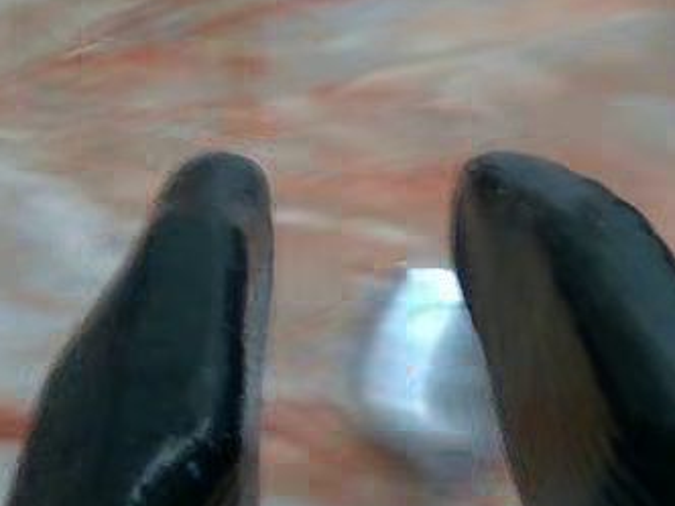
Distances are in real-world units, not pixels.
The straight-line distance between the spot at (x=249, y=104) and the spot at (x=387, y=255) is 12 cm.
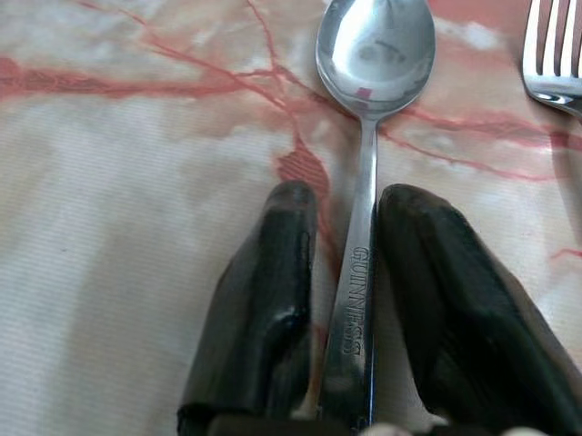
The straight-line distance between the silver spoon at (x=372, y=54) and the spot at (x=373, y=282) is 9 cm.
